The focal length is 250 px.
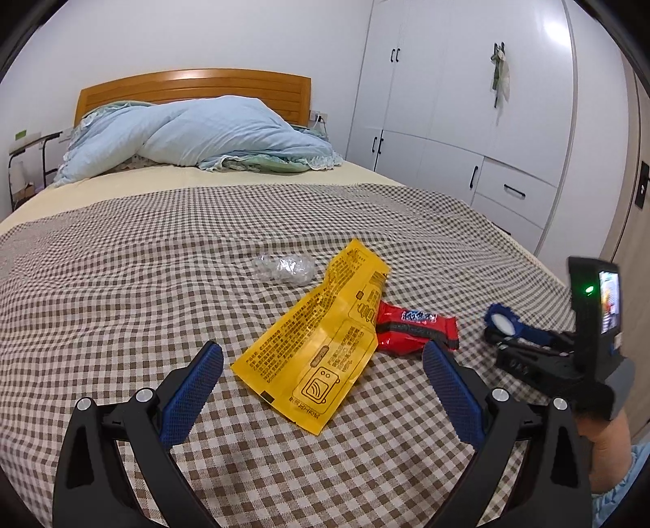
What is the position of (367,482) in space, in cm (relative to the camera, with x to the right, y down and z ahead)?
(3.0, 13.4, 11.6)

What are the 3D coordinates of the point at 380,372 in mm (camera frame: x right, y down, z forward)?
(53, 88, 206)

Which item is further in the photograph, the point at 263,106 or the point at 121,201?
the point at 263,106

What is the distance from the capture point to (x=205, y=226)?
0.391 m

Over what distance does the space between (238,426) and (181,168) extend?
1008 mm

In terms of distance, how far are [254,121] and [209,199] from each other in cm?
51.3

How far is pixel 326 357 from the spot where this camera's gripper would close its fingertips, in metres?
0.061

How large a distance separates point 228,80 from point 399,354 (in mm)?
1853

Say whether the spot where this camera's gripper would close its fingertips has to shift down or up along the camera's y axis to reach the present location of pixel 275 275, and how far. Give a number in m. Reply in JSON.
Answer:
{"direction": "up", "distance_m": 0.032}

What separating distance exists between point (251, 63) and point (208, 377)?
1.995m

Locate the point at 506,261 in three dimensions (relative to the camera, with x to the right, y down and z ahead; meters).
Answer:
(0.443, -0.027, 0.479)

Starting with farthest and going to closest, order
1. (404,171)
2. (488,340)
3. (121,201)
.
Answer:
1. (404,171)
2. (121,201)
3. (488,340)

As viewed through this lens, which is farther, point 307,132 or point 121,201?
point 307,132

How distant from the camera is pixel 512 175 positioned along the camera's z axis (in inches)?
33.21

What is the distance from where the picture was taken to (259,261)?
0.323 meters

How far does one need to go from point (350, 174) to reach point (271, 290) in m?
0.820

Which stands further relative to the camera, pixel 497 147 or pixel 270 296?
pixel 497 147

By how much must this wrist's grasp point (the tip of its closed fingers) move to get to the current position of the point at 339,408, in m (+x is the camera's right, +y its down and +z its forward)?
(0.013, 0.067, 0.038)

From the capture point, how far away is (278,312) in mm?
252

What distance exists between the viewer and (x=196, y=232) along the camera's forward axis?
1.178 ft

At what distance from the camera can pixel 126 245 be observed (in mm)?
275

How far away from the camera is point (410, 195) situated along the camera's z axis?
0.698 meters

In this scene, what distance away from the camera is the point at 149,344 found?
0.176 meters

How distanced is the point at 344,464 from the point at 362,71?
2.369 metres

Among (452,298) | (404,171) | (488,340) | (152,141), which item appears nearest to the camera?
(488,340)

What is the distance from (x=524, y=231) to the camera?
0.852 metres

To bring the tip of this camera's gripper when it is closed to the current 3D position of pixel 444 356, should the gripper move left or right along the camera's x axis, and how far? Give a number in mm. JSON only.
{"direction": "right", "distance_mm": 54}
